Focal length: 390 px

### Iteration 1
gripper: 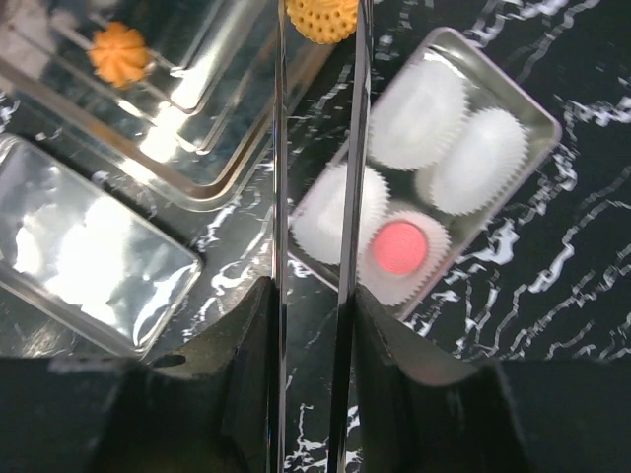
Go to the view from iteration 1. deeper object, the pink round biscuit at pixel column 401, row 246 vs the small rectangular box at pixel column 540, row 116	pink round biscuit
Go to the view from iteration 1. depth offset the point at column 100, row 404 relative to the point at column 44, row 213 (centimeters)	-29

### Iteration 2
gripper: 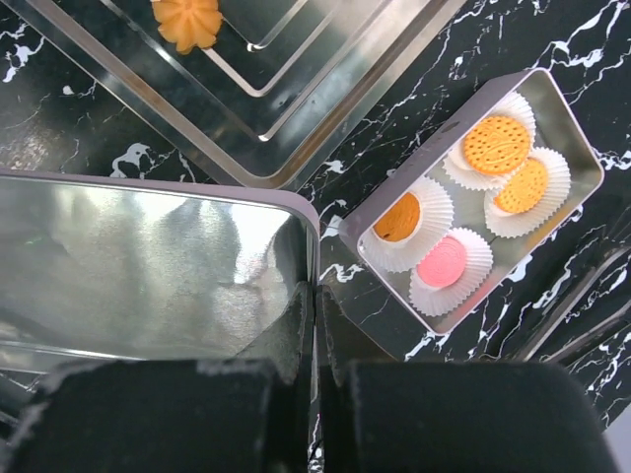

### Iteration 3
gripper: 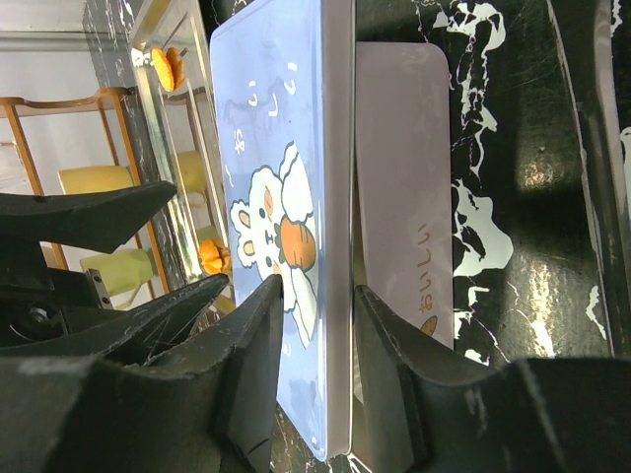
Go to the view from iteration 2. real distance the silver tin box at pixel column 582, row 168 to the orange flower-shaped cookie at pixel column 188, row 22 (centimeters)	32
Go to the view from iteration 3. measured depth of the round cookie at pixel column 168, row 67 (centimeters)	40
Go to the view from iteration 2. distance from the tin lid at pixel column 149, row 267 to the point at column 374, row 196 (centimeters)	20
